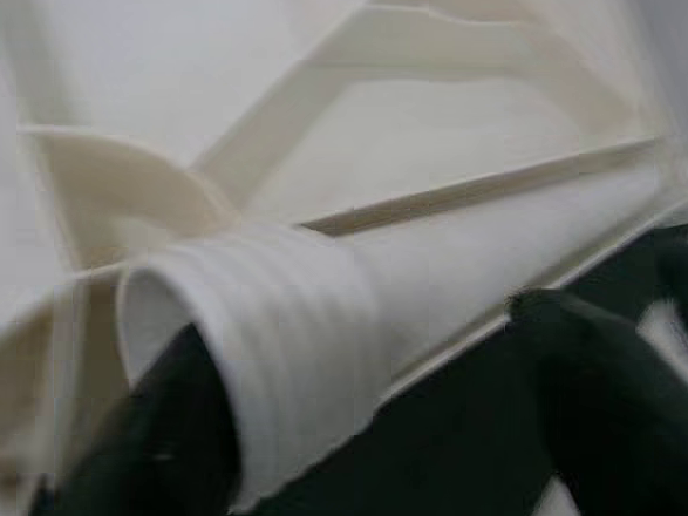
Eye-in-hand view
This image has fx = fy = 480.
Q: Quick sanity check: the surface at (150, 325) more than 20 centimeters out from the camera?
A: no
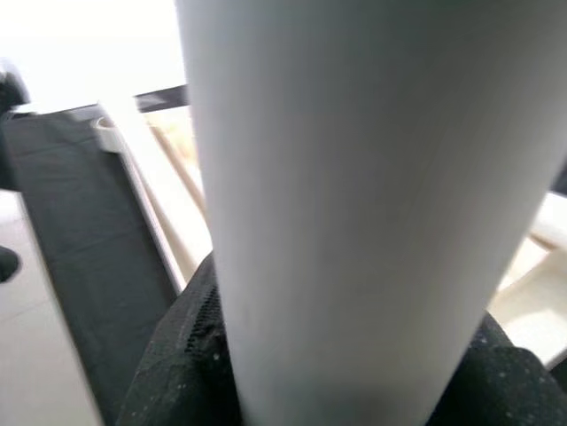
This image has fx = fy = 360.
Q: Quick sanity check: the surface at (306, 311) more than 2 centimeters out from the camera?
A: yes
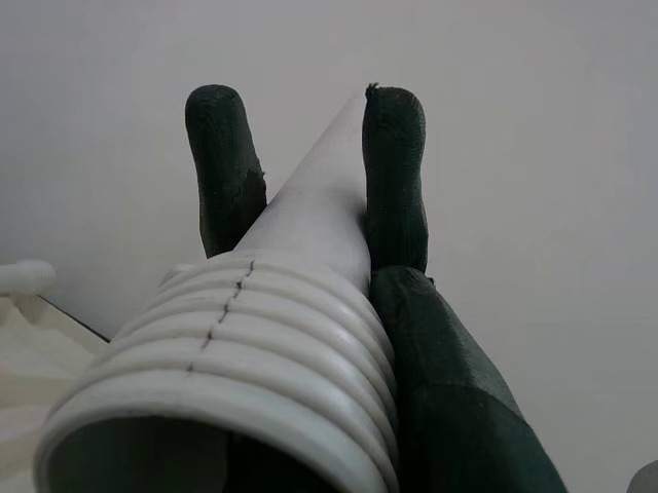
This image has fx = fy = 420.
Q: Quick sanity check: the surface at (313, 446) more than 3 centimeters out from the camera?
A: yes
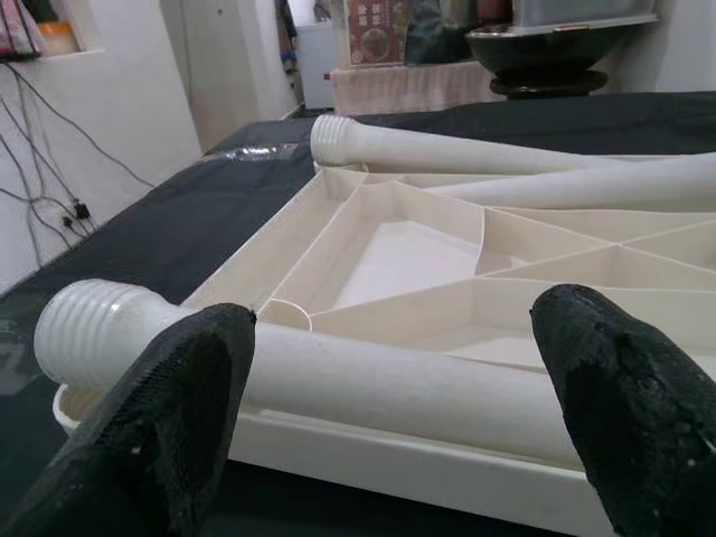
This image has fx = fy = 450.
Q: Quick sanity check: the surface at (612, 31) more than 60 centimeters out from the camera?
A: yes
